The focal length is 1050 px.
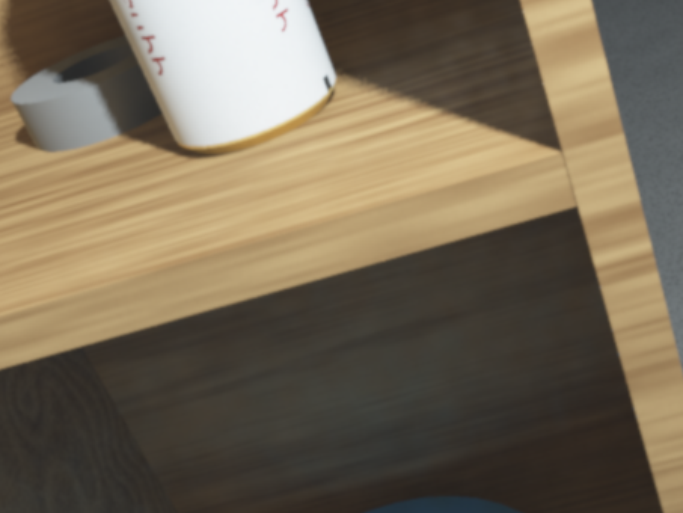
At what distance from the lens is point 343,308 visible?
19.31 inches

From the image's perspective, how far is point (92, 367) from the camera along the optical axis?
20.29 inches

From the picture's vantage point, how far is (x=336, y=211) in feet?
0.823

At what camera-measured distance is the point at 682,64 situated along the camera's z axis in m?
0.968

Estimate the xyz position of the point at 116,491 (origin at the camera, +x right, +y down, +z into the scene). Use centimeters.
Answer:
(-10.5, 11.0, 50.4)

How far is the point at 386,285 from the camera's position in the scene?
48.3 cm

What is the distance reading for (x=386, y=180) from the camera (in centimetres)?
25.7

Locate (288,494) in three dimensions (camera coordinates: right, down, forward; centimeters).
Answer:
(-2.7, 12.3, 54.7)

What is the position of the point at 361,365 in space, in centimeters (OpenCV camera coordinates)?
(1.0, 5.3, 50.5)

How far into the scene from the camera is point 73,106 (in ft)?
1.202

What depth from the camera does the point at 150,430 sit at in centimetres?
53.3

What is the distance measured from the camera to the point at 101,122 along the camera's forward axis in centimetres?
36.9
